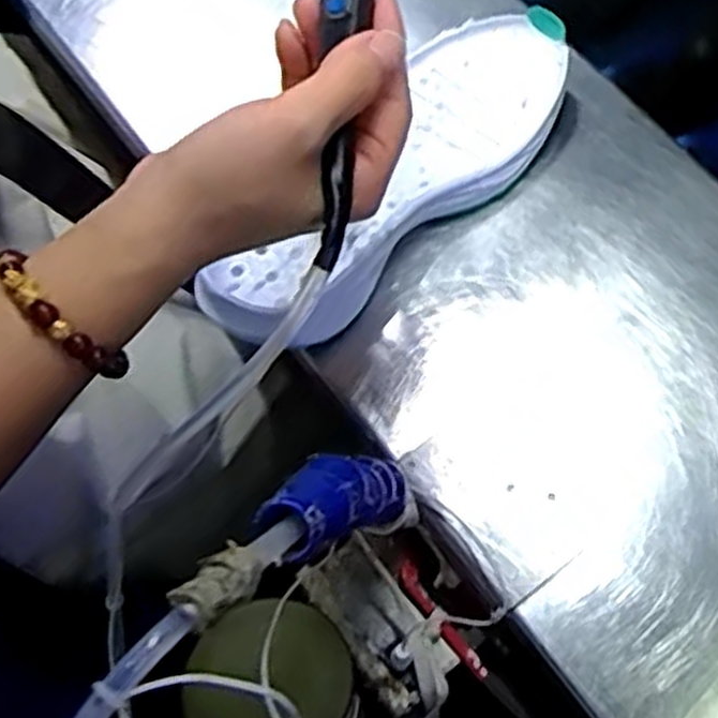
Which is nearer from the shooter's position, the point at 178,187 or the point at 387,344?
the point at 178,187

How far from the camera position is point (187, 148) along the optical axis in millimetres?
295

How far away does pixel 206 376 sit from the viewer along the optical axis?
19.67 inches

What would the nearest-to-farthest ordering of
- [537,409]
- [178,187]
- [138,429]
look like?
[178,187]
[537,409]
[138,429]

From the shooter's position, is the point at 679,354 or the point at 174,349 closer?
the point at 679,354

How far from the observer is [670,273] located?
0.43 metres

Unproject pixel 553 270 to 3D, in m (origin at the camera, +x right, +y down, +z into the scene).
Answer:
(0.102, -0.046, 0.438)

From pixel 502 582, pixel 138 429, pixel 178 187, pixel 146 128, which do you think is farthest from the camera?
pixel 146 128

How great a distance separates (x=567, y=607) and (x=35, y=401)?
241 mm

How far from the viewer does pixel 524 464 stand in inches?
15.54

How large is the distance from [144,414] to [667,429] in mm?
264

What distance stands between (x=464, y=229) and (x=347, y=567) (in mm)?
185

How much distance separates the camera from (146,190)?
0.30m

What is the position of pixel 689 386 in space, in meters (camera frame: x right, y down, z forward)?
(0.163, 0.013, 0.403)

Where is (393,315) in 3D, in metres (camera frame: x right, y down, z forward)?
(0.019, -0.022, 0.436)

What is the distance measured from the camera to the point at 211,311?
40.8 centimetres

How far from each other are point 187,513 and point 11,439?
0.18 metres

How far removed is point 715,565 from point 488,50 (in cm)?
30.0

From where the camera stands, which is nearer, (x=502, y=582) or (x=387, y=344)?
(x=502, y=582)

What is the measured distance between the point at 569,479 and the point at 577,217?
14.9 centimetres

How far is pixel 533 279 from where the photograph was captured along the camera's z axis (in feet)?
1.43

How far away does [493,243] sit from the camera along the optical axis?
0.45 m

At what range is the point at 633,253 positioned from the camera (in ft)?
1.44
